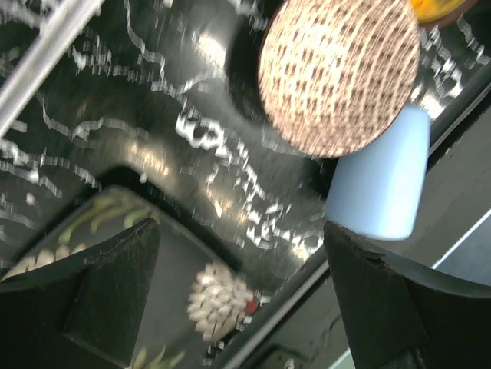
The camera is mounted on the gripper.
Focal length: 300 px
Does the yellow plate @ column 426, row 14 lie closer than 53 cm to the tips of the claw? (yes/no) Yes.
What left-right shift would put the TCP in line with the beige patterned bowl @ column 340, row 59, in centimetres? Right by 7.7 cm.
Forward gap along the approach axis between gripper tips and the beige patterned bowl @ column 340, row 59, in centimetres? 15.5 cm.
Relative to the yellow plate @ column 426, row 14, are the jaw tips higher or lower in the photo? Lower.
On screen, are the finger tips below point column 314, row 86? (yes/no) Yes.
